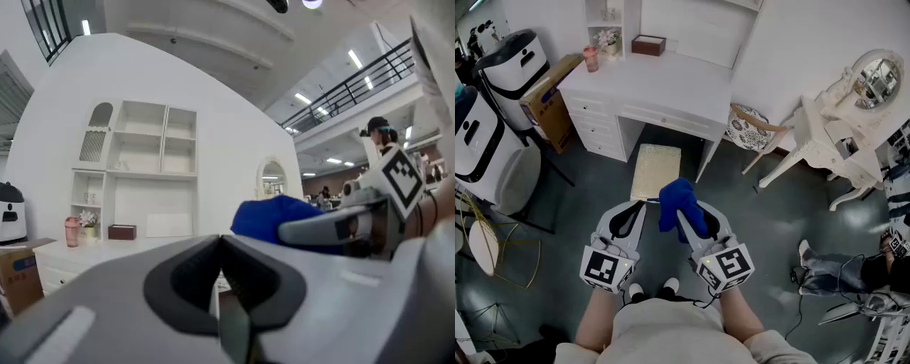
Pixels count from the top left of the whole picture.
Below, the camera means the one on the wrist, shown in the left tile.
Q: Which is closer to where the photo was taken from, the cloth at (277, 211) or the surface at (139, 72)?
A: The closer one is the cloth at (277, 211).
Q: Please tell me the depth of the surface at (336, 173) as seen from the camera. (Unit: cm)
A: It's about 553.8 centimetres away.
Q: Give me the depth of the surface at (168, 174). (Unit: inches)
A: About 37.9 inches.
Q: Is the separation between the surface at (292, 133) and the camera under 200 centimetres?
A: nope
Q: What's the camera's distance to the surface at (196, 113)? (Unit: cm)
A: Somewhere near 116.4 centimetres.
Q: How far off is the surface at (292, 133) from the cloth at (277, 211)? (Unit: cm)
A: About 555.8 centimetres.
